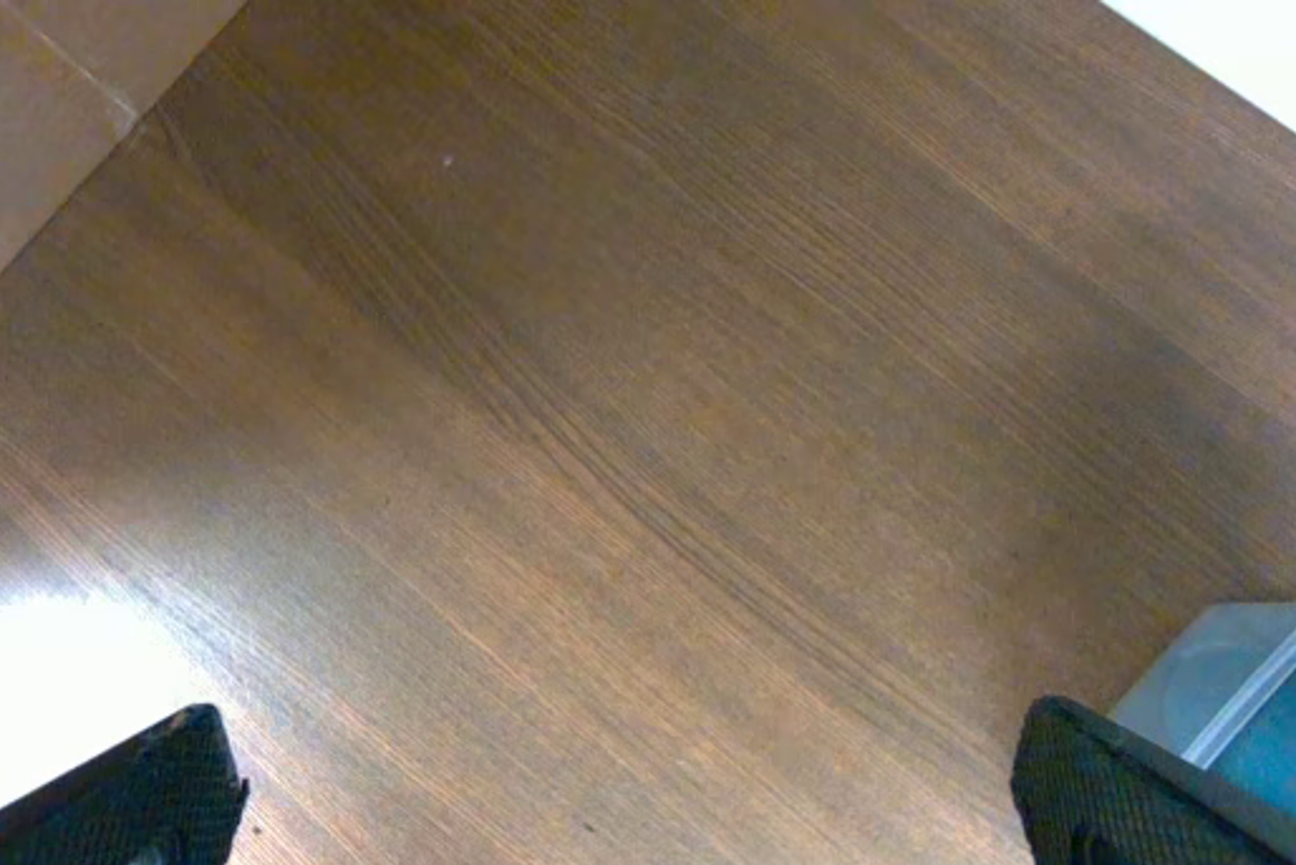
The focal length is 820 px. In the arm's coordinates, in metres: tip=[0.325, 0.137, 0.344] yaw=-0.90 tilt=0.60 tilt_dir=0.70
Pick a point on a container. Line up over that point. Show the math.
Container: pixel (1234, 707)
Spot straight below the gripper: (648, 611)
Error right in the image ≈ 0.228 m
Error up in the image ≈ -0.030 m
Image right, in the arm's axes = (cos(yaw), sin(yaw)) = (cos(-0.90), sin(-0.90)) = (0.622, -0.783)
Image up, in the arm's axes = (-sin(yaw), cos(yaw)) = (0.783, 0.622)
Move = error right × image right + error up × image up = 0.228 × (0.622, -0.783) + (-0.030) × (0.783, 0.622) = (0.118, -0.197) m
Target = tip + move = (0.325, 0.137) + (0.118, -0.197) = (0.443, -0.060) m
Distance to move = √(0.118² + (-0.197)²) = 0.230 m
Lined up before moving (within 0.02 m)? 0.230 ≥ 0.02, so no
